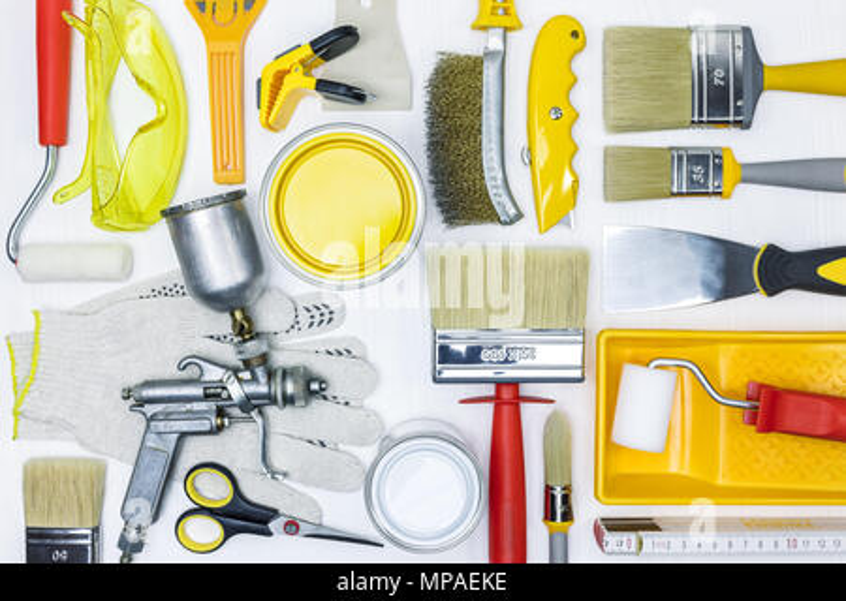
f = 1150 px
What's the camera's distance to the scissors at <243, 515> (inches)?
Answer: 29.3 inches
how far is the metal paint spray gun at <217, 387> from the white work glove at <155, 348> in real life
[inches]
Answer: 2.3 inches
What's the z-distance of the metal paint spray gun at <217, 387> from the camera (inches)?
Answer: 28.9 inches
Guess how far the white work glove at <155, 348> is from the lens. [inches]
Answer: 30.1 inches
Can you tell how far point <563, 295> is from the camera (inches)?
Answer: 28.7 inches
what depth is point <531, 340> at
[inches]
Answer: 28.6 inches
